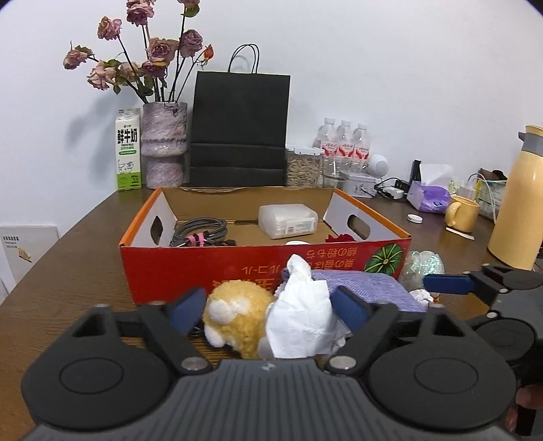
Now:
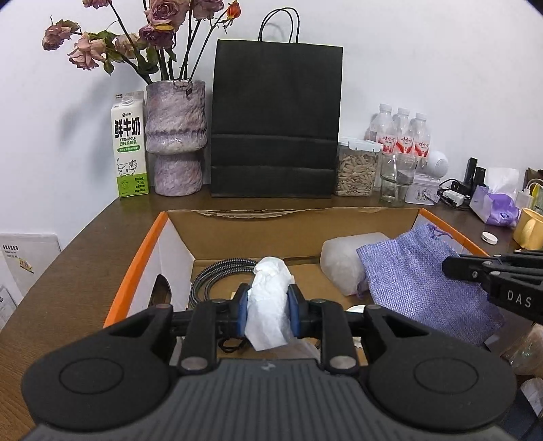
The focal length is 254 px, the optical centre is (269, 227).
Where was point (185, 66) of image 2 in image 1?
[173, 91]
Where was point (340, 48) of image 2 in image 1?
[288, 76]
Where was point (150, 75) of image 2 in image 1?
[146, 97]
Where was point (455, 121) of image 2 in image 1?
[398, 129]
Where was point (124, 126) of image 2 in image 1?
[125, 135]
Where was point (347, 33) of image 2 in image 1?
[298, 62]
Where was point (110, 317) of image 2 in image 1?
[136, 220]
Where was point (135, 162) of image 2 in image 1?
[132, 163]
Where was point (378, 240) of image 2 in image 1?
[300, 208]
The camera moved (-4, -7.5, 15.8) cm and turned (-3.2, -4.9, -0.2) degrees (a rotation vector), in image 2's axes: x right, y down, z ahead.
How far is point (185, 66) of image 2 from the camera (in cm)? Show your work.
In image 1: (173, 91)
Lens distortion: too large to triangulate
Depth ≈ 38.8 cm
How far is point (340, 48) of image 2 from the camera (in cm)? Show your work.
In image 1: (288, 76)
Lens distortion: too large to triangulate
Depth ≈ 39.7 cm
